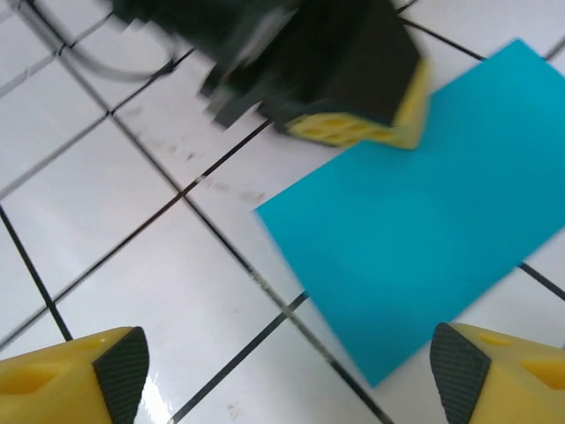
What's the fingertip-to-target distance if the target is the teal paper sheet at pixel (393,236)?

Around 100mm

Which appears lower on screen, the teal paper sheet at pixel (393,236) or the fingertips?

The fingertips

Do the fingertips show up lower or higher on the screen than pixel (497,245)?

Lower

